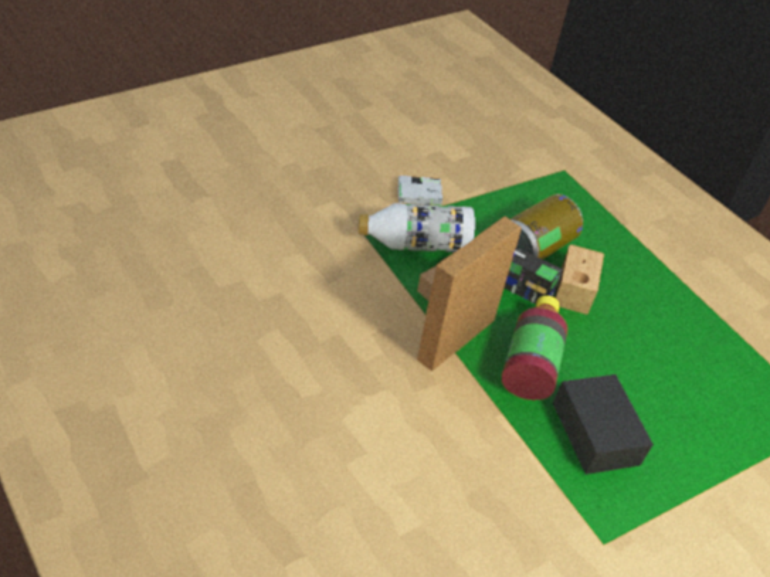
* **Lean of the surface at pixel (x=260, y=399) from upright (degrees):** 90
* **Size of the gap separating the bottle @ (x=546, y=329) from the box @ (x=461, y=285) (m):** 0.034
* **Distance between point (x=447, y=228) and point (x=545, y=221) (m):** 0.140
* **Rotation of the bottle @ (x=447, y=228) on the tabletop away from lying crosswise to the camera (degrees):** 2
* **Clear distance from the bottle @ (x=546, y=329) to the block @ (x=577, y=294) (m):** 0.038
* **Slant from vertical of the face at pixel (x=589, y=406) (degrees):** 90
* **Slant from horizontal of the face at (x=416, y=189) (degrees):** 1
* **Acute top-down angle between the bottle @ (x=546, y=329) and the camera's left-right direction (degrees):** 73
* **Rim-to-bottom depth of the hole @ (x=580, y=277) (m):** 0.015
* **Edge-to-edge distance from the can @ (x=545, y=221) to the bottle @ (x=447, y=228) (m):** 0.043
